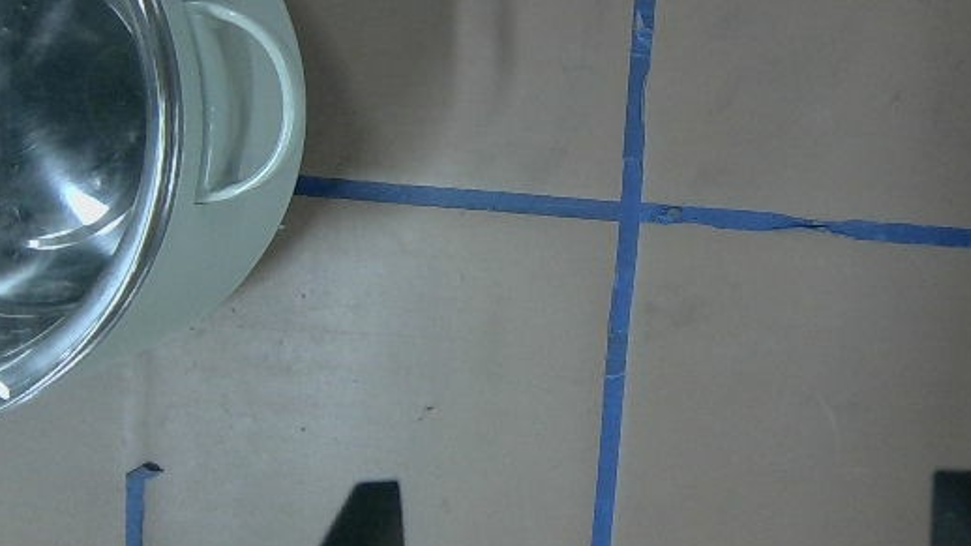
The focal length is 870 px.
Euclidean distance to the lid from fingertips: 349 mm.
